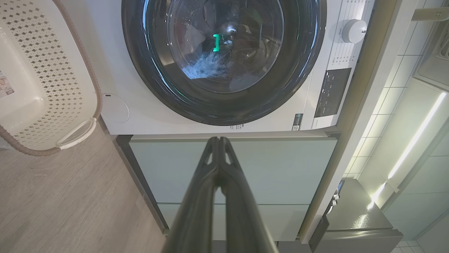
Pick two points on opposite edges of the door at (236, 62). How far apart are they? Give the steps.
Actual size ~ 47.6 cm
Opposite edges: (132, 62), (315, 62)
Size in the image = 315 - 132 = 183 px
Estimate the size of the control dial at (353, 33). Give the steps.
Actual size ~ 5.8 cm
Opposite edges: (352, 43), (355, 19)
Size in the image = sqrt((355 - 352)**2 + (43 - 19)**2) = 24 px
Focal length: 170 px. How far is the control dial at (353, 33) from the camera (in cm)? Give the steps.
Distance from the camera = focal length * actual size / size in the image = 170 * 5.8 / 24 = 41.1 cm
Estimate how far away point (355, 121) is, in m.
0.547
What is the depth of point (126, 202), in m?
0.782
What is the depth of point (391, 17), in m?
0.403
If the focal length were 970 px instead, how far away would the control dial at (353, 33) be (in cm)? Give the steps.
Distance from the camera = focal length * actual size / size in the image = 970 * 5.8 / 24 = 234.4 cm
